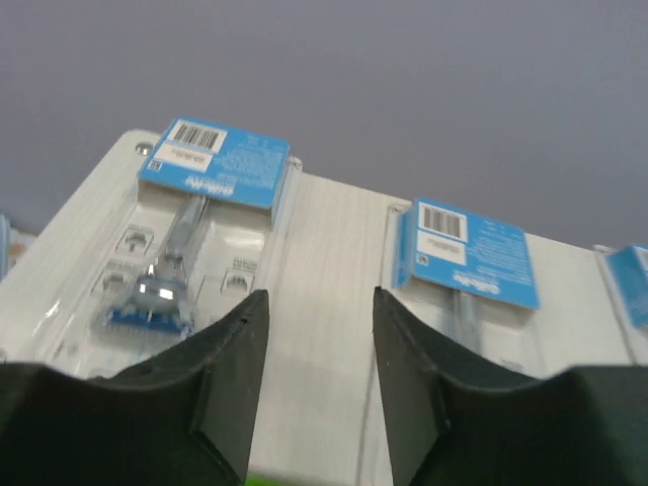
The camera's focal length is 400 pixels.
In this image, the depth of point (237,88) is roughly 36.9 centimeters.
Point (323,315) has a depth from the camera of 22.4 centimeters.
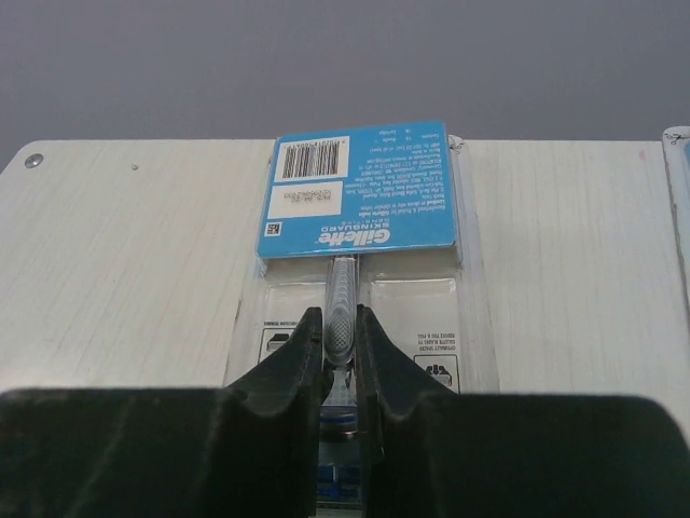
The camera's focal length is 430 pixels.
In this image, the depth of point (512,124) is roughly 29.4 centimeters.
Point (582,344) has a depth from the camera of 15.2 centimeters.
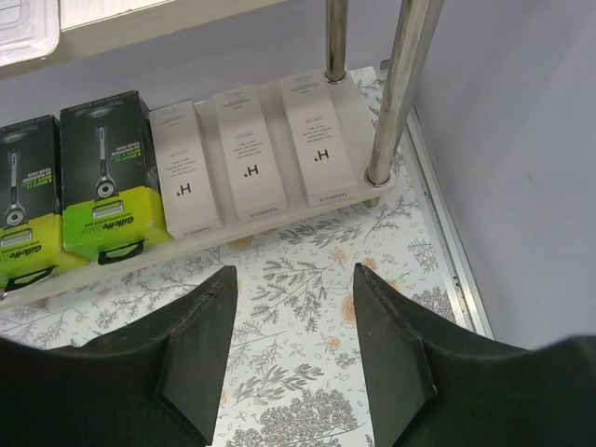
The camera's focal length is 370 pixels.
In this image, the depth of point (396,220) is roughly 48.3 centimeters.
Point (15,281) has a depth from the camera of 38.6 centimeters.
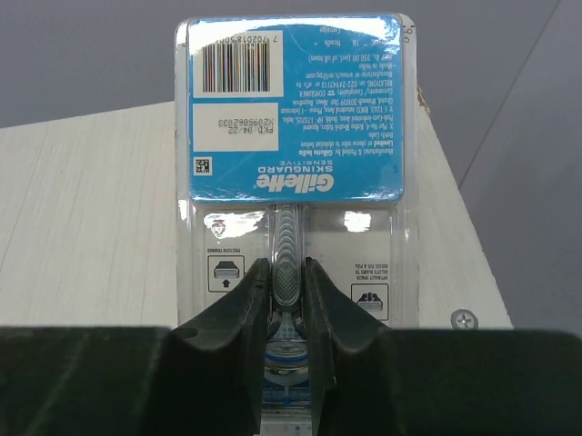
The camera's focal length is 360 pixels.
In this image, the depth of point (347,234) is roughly 14.2 centimeters.
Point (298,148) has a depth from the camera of 13.3 centimeters.
